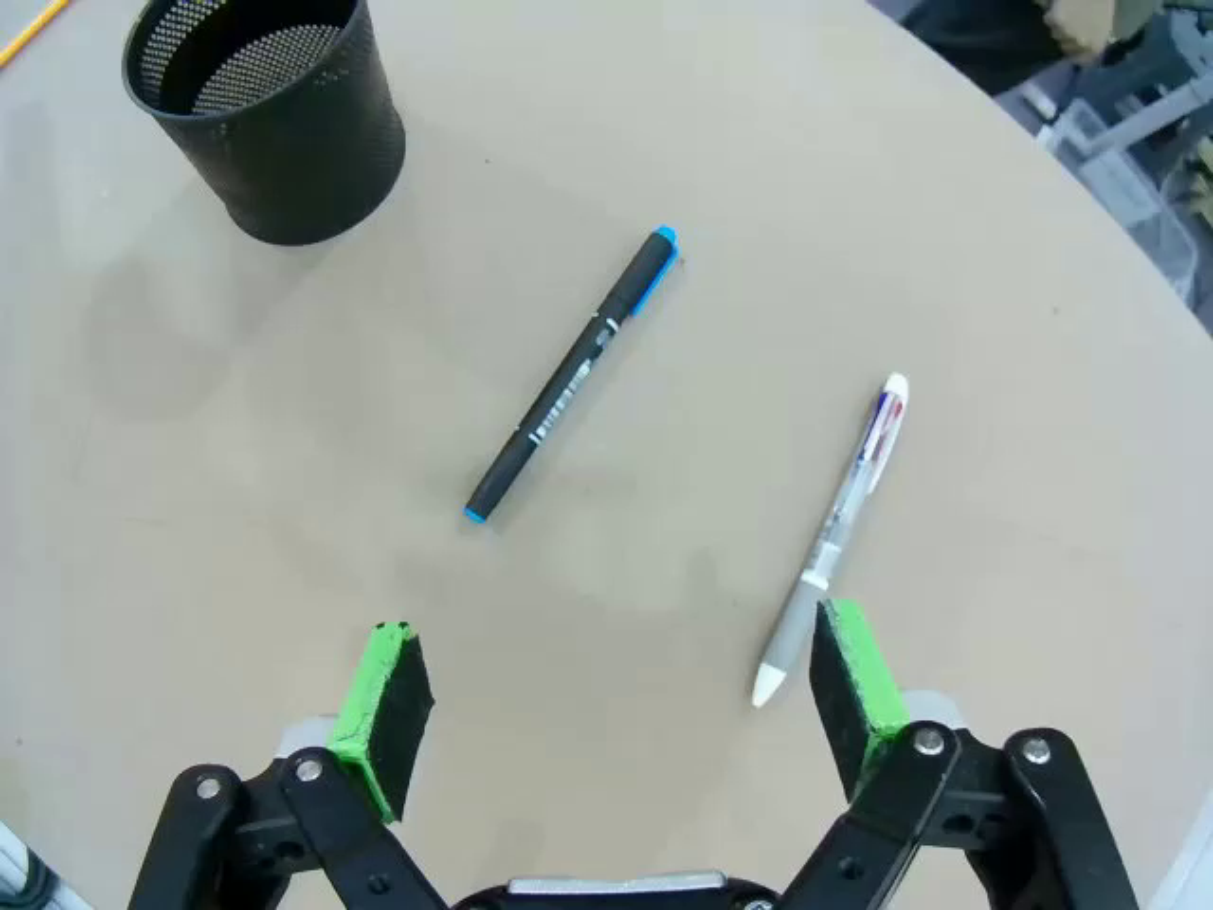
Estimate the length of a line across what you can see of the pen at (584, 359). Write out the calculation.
True size ≈ 13.1 cm
Endpoints: (473, 520), (672, 232)
Size in pixels = √((672 − 473)² + (520 − 232)²) = 350 px
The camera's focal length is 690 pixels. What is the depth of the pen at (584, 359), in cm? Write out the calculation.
Depth = focal length × true size / size in pixels = 690 × 13.1 / 350 = 25.8 cm
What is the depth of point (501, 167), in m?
0.254
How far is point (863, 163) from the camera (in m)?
0.278
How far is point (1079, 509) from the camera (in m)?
0.281
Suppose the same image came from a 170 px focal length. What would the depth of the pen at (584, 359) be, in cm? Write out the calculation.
Depth = focal length × true size / size in pixels = 170 × 13.1 / 350 = 6.4 cm
